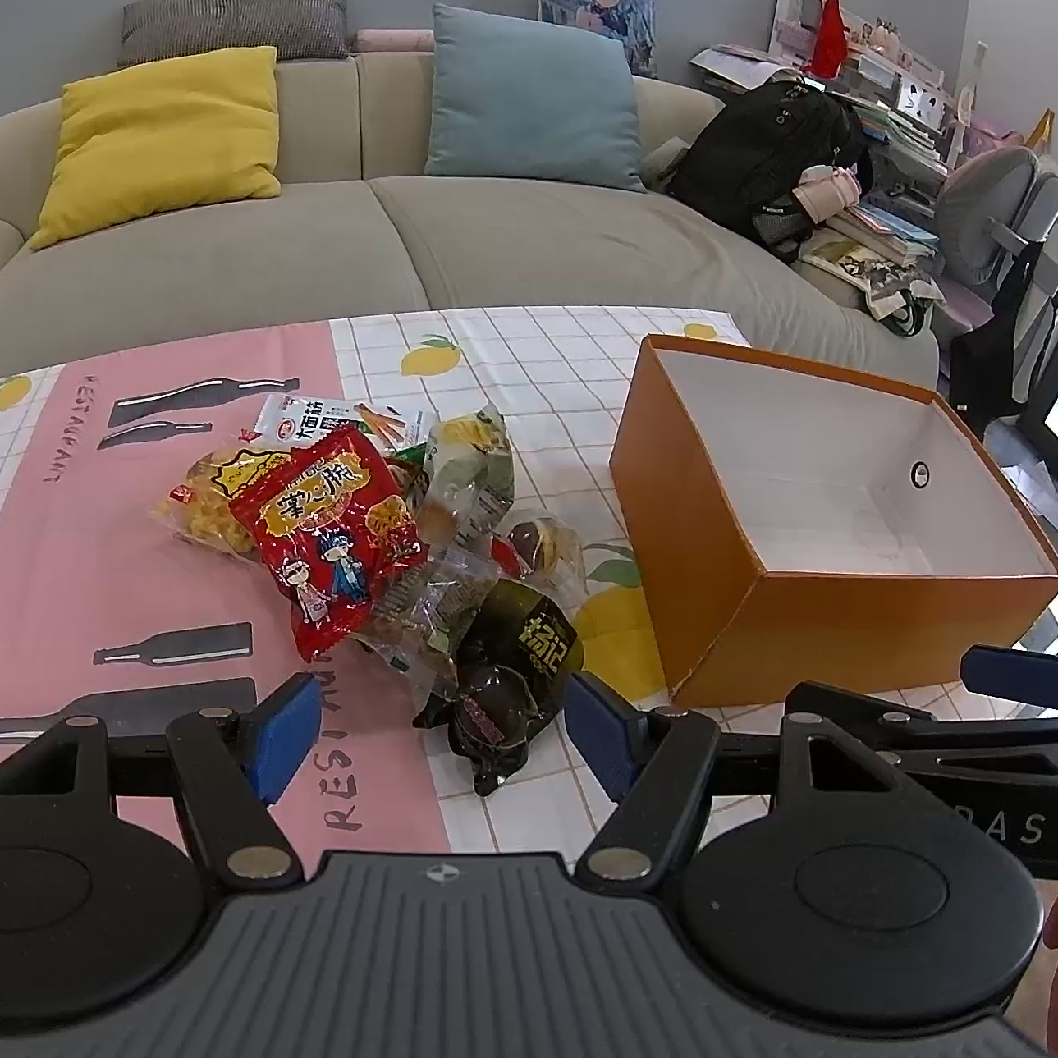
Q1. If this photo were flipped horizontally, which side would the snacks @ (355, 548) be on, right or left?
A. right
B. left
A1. A

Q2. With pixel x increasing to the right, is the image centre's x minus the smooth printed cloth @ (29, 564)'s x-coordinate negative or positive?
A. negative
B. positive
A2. B

